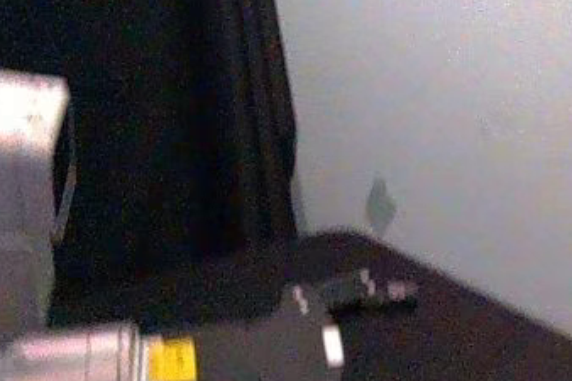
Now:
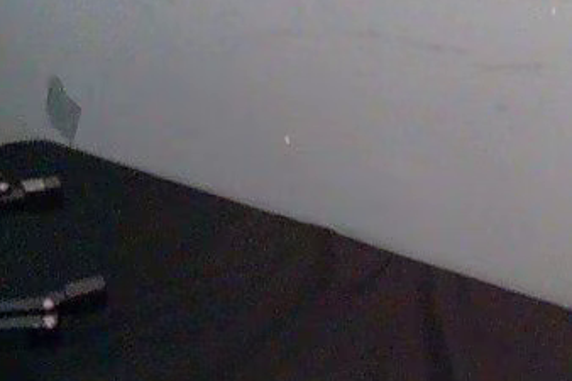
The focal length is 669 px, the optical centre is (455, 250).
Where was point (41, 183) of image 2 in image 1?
[402, 288]
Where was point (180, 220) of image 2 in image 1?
[475, 329]
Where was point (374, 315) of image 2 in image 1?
out of view
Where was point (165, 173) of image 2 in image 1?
[461, 278]
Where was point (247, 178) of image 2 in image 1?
[546, 297]
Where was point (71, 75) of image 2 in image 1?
[395, 178]
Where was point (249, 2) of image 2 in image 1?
out of view
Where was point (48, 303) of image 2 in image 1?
out of view
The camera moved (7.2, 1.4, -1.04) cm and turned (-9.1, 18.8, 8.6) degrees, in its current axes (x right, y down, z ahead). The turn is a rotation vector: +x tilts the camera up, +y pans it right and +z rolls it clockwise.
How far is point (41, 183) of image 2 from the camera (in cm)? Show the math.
Match in image 1: (402, 288)
Lens distortion: small
Corrected for the turn = (402, 288) rotated by (9.1, -18.8, -8.6) degrees = (165, 205)
Shift in x = 165 - 41 = 124 px
Pixels from centre = 165 - 455 = -290 px
Depth = (focal length * move right - pixels from centre * move ahead) / shift = (669 * 7.2 - (-290) * (-1.04)) / 124 = (4816.8 - 301.6) / 124 = 4515.2 / 124 = 36.4 cm
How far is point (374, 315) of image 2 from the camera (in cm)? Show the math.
Match in image 1: out of view, so can't triangulate
Depth by eye ~ 48.3 cm
